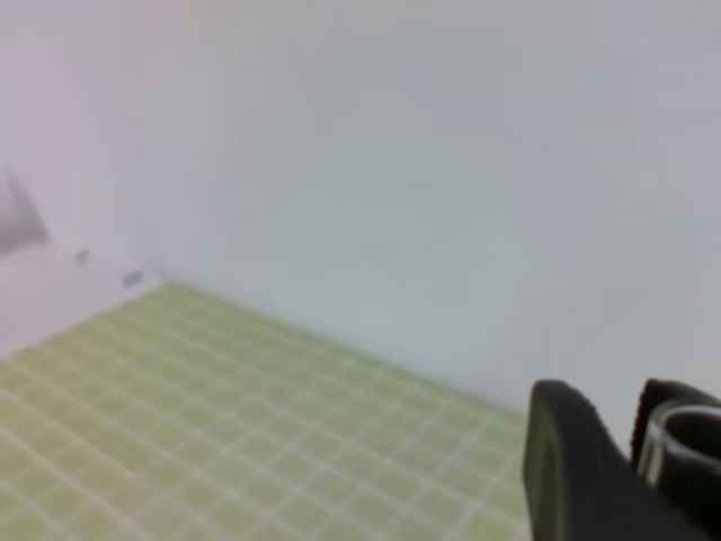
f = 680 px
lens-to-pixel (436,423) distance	722mm.
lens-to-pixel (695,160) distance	536mm.
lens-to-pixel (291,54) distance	755mm.
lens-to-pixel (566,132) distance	591mm.
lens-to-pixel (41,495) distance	643mm.
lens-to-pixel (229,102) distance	850mm.
